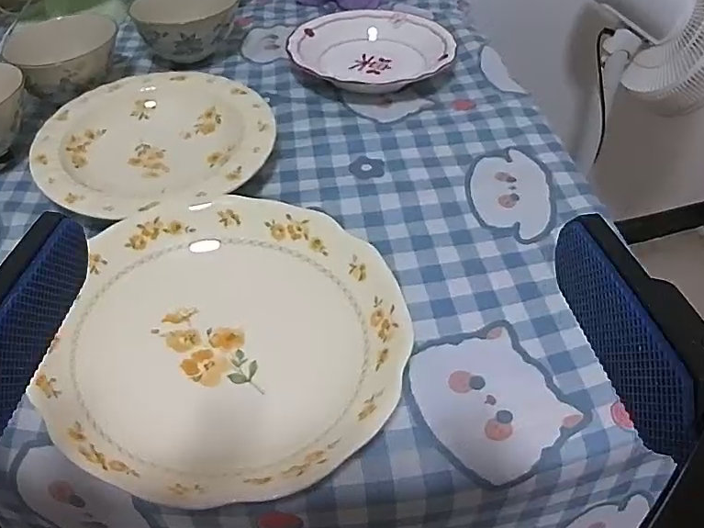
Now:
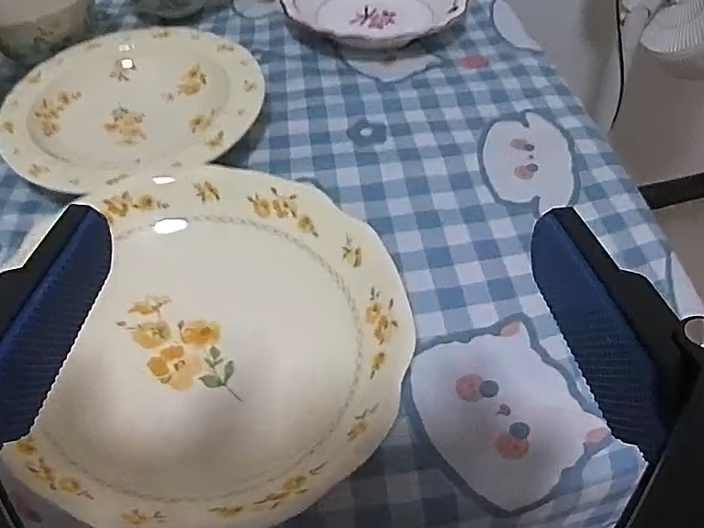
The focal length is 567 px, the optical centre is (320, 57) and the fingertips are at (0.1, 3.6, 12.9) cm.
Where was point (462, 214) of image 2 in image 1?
[452, 237]
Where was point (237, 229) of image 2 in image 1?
[256, 250]
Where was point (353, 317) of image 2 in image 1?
[360, 321]
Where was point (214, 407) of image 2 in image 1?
[241, 399]
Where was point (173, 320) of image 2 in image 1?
[203, 327]
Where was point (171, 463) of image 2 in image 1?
[205, 445]
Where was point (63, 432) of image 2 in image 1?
[108, 423]
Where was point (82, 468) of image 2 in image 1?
[127, 452]
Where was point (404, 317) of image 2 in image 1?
[404, 322]
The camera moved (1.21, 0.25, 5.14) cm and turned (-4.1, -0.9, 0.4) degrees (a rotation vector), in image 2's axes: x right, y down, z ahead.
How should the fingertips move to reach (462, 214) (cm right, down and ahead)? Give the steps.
In image 1: (452, 237)
Lens distortion: too large to triangulate
Depth by eye ≈ 32.9 cm
Right of the camera ≈ 8.7 cm
Down from the camera ≈ 9.6 cm
From the fingertips = (right, down, depth) − fingertips = (8.7, 9.6, 32.9) − (0.1, 3.6, 12.9) = (8.6, 6.0, 20.0) cm
Between the fingers? no
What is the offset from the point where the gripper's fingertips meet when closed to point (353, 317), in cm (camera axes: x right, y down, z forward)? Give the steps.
In image 1: (360, 321)
Lens distortion: too large to triangulate
Depth by eye ≈ 25.2 cm
Right of the camera ≈ 1.6 cm
Down from the camera ≈ 12.5 cm
From the fingertips = (right, down, depth) − fingertips = (1.6, 12.5, 25.2) − (0.1, 3.6, 12.9) = (1.5, 8.9, 12.3) cm
Between the fingers? no
